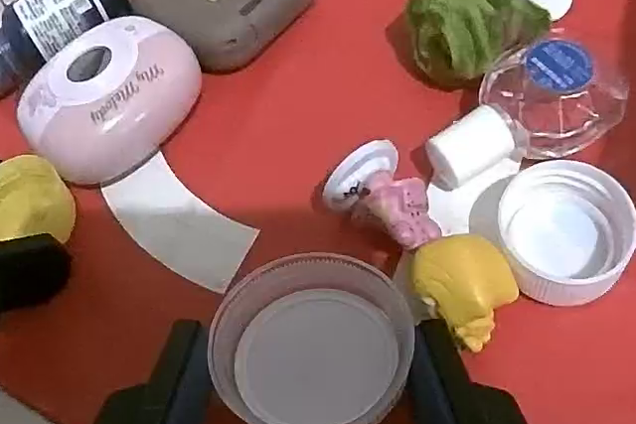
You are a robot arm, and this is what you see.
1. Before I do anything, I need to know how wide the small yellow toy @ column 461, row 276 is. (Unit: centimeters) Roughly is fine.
Probably around 2 cm.
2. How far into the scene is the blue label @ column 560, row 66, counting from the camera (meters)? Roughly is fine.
That's 0.14 m.
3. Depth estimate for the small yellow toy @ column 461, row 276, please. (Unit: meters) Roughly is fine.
That's 0.11 m.
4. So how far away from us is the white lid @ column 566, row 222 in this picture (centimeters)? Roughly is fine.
13 cm.
